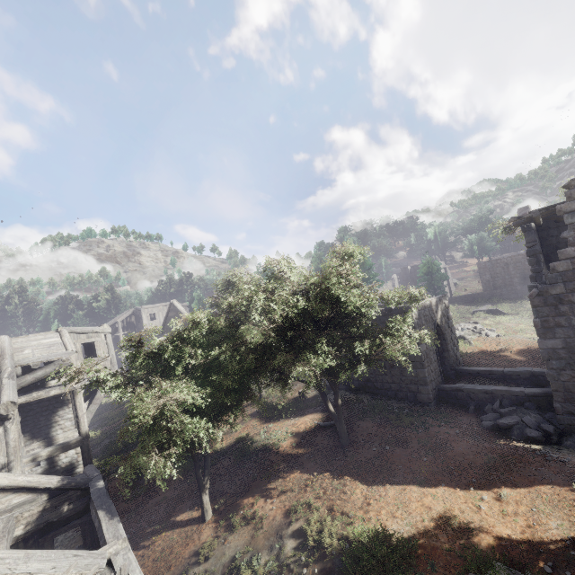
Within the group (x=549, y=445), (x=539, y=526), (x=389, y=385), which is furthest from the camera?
(x=389, y=385)

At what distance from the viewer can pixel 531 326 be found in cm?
2683

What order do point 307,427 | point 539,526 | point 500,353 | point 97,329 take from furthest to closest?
point 500,353 → point 97,329 → point 307,427 → point 539,526

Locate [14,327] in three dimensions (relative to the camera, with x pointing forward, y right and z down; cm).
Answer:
(7825, -7422, 1088)

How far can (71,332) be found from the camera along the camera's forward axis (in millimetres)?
17047

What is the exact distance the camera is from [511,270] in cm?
3978

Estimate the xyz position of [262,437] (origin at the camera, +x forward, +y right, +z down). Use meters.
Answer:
(14.85, -1.28, 7.77)

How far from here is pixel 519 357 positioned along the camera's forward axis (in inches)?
773

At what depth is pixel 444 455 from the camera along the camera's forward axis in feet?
34.2

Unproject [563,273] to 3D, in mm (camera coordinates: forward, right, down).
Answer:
(10805, 10383, -523)

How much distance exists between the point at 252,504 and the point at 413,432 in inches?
279

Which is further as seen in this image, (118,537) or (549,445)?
(549,445)

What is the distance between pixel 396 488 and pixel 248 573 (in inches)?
200

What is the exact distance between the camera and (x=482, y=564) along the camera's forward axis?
21.9 feet

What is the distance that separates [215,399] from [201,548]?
487cm

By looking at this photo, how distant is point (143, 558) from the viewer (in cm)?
1028

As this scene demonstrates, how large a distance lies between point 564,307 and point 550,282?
105cm

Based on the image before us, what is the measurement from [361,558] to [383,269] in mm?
70769

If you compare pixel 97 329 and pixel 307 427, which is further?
pixel 97 329

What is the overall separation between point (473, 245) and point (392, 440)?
68.8 metres

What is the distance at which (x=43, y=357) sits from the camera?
46.8ft

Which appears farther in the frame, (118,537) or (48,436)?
(48,436)

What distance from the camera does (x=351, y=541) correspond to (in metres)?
7.98
